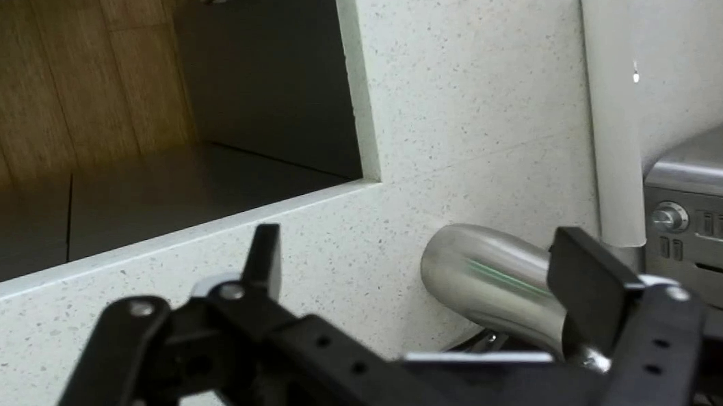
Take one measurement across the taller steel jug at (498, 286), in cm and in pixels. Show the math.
Physical size: about 8.4 cm
Opposite edges: (483, 327), (517, 238)
Apparent size = sqrt((517 - 483)^2 + (327 - 238)^2) = 95 px
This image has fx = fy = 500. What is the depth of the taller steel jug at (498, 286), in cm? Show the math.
Depth = focal length * physical size / apparent size = 500 * 8.4 / 95 = 44.2 cm
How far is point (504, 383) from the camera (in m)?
0.09
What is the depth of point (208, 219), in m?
0.45
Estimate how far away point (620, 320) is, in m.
0.12
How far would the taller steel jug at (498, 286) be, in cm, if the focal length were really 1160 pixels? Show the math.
Depth = focal length * physical size / apparent size = 1160 * 8.4 / 95 = 102.6 cm
